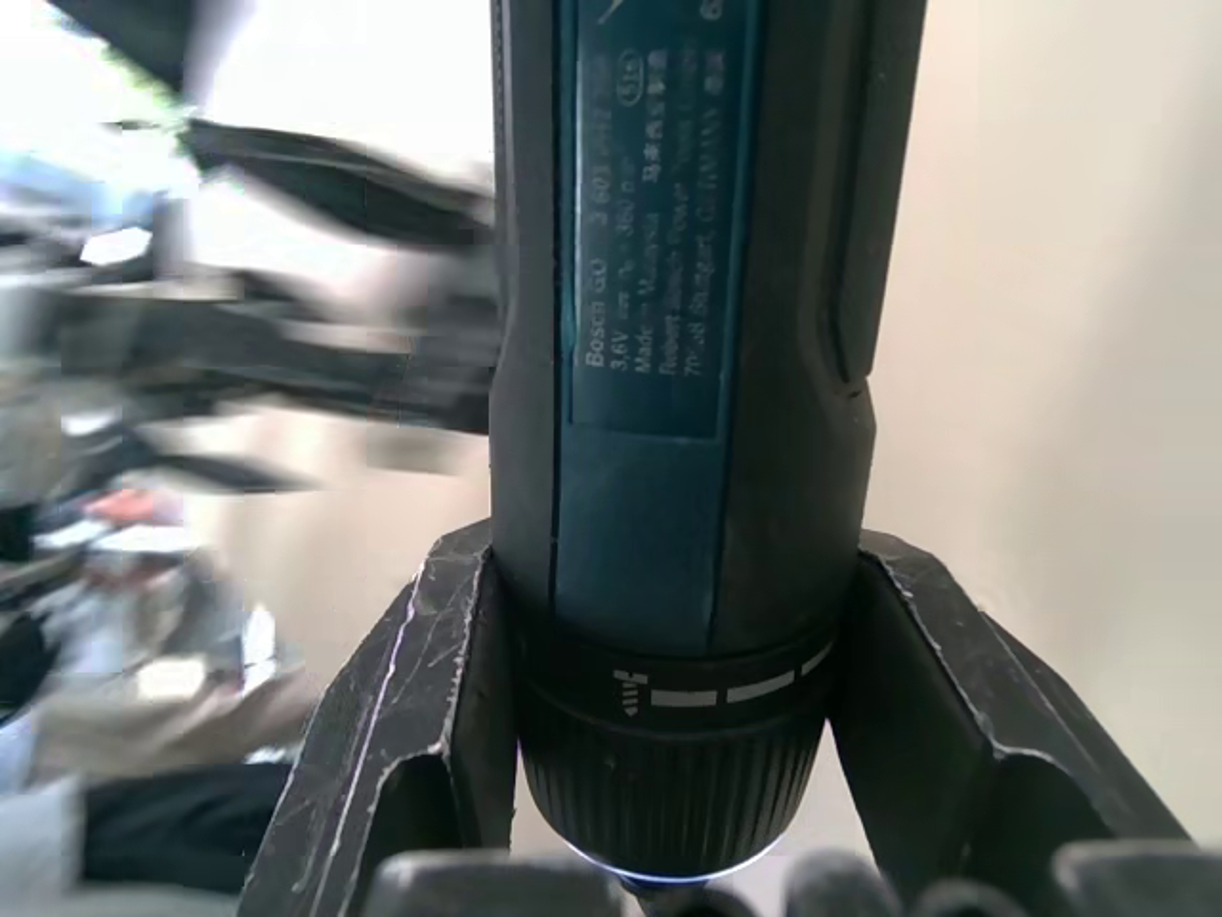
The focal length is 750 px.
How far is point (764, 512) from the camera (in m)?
0.062
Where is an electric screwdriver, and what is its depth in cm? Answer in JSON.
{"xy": [701, 151], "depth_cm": 5.4}
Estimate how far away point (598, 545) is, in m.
0.065
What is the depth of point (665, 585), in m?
0.065
